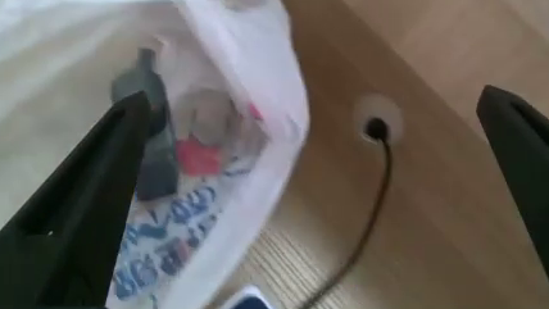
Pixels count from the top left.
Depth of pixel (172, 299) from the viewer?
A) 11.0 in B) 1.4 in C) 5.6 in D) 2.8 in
A) 11.0 in
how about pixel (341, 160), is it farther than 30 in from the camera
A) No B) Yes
A) No
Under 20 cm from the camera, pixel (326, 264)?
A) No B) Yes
A) No
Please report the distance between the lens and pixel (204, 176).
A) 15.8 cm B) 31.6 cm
B) 31.6 cm
